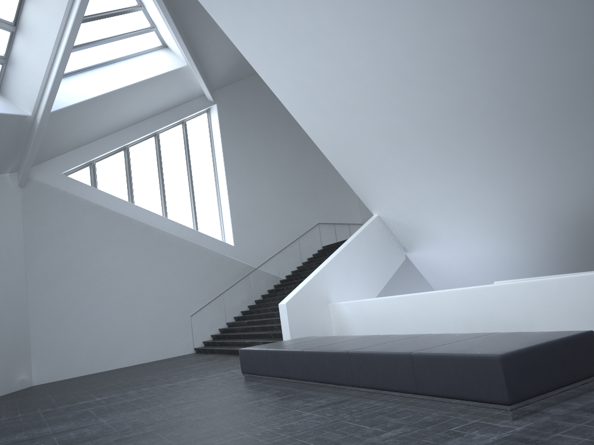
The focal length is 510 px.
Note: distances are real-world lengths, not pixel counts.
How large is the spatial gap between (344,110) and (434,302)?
5199mm

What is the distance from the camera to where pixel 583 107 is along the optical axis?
27.7ft

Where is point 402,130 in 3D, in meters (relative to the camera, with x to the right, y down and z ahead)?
(2.45, -2.14, 12.00)

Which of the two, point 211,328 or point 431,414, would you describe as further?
point 211,328

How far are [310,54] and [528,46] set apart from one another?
4.89 m

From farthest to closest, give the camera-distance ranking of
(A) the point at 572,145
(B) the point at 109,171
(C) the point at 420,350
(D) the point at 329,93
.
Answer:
1. (B) the point at 109,171
2. (D) the point at 329,93
3. (A) the point at 572,145
4. (C) the point at 420,350

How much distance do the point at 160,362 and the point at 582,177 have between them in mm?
12495

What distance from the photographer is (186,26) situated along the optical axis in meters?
16.1

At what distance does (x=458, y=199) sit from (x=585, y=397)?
345 inches

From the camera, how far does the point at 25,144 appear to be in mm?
14090

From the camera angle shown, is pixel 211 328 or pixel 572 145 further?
pixel 211 328

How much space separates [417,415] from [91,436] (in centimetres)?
399

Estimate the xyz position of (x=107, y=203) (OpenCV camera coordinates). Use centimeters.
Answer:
(-613, -63, 1661)

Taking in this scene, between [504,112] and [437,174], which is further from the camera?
[437,174]

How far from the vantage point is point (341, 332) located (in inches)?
519

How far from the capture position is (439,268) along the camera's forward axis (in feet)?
59.3

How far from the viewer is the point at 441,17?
8.48 metres

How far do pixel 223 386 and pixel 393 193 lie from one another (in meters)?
8.23

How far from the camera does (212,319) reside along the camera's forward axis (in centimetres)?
1858

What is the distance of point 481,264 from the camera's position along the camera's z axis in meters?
15.8

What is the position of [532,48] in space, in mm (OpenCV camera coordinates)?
(3669, -2703, 8004)

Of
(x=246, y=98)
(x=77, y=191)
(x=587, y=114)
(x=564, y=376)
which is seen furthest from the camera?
(x=246, y=98)

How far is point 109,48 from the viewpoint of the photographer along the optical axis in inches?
620
